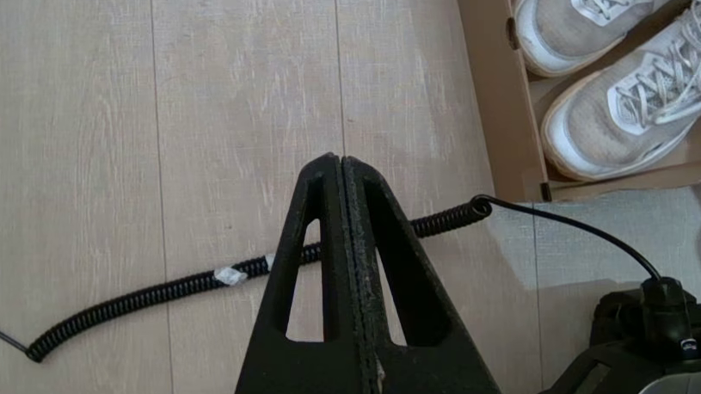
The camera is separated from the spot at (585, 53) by 61 cm.
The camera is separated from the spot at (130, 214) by 60 cm.
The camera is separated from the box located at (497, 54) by 55 cm.
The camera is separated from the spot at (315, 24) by 62 cm.
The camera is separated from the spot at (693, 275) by 67 cm.
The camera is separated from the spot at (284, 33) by 62 cm.
